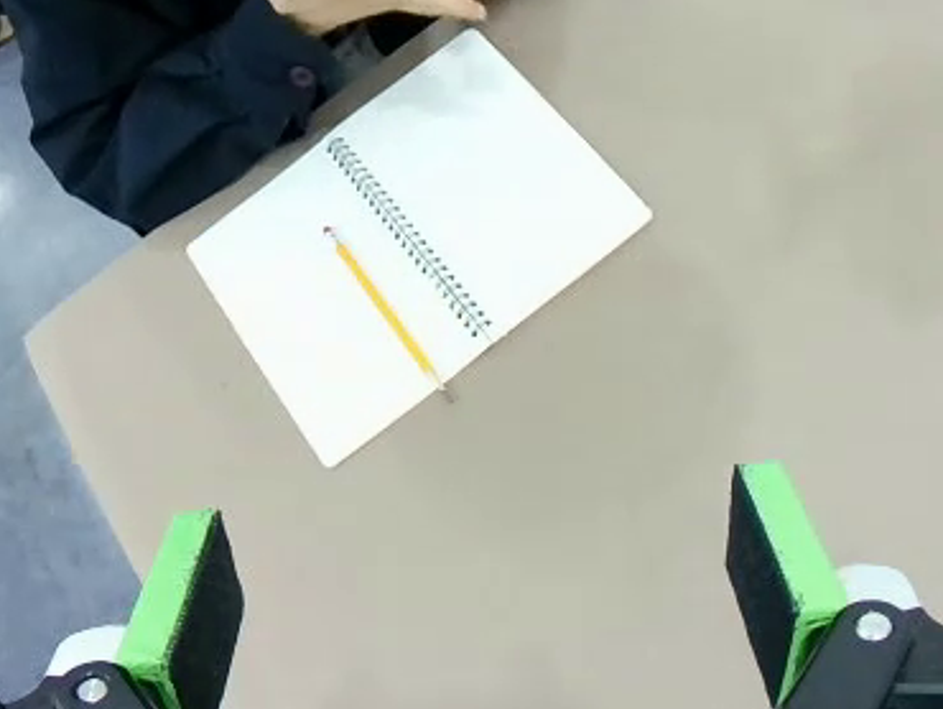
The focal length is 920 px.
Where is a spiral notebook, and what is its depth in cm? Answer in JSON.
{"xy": [475, 205], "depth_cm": 64.9}
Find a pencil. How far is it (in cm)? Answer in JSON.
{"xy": [416, 353], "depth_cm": 62.1}
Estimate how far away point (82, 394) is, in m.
0.677
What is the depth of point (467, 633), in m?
0.548
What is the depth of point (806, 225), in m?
0.585
